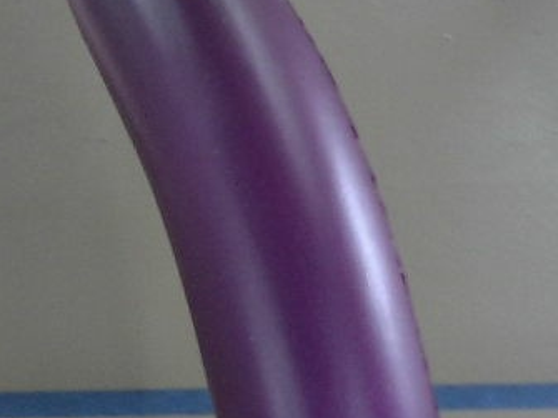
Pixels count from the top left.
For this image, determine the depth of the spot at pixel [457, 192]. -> approximately 13.2 inches
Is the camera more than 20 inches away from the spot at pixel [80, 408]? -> no
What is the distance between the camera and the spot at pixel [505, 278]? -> approximately 12.7 inches
